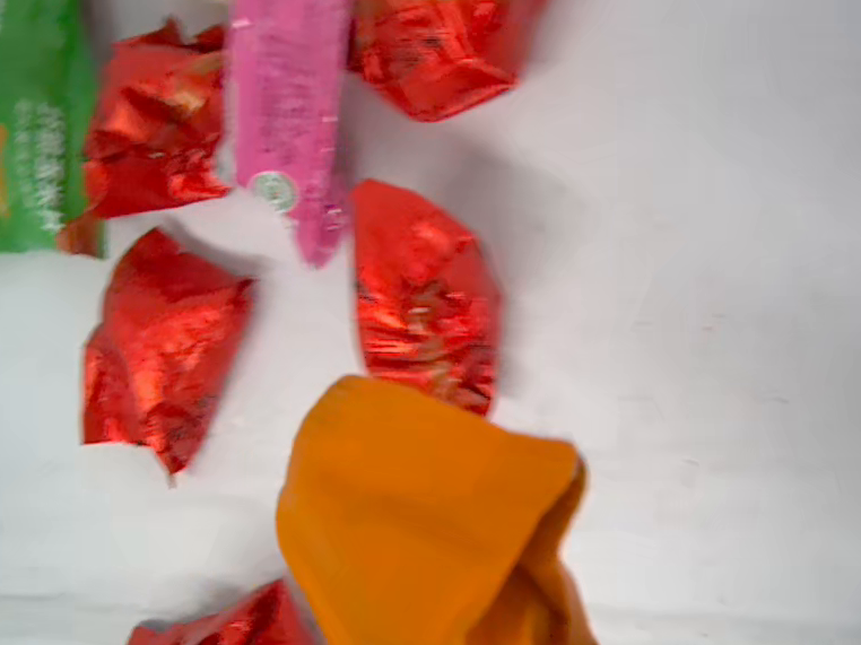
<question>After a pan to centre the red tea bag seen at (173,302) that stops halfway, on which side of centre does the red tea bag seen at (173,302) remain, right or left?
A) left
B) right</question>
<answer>A</answer>
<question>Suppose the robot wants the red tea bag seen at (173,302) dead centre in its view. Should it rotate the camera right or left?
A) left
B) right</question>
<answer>A</answer>
